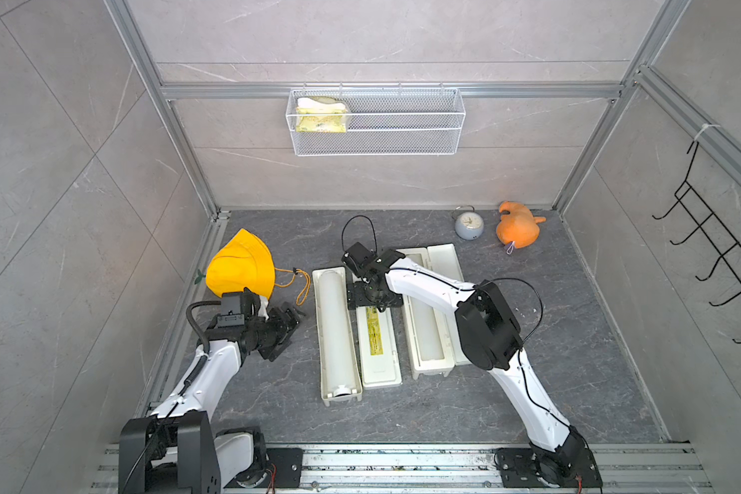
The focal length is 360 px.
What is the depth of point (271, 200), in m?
1.244
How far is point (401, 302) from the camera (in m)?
0.925
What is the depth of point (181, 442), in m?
0.416
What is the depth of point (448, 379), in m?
0.870
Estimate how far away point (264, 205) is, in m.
1.264
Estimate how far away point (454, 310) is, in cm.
60.6
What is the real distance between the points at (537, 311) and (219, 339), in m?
0.805
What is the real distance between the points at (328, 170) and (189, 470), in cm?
88.7
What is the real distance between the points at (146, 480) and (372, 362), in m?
0.532
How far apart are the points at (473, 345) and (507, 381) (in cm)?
9.5
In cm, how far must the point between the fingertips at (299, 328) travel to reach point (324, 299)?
10.4
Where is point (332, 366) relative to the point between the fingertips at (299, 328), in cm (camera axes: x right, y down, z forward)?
8.4, 7.7, -4.1
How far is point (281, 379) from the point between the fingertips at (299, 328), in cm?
13.0
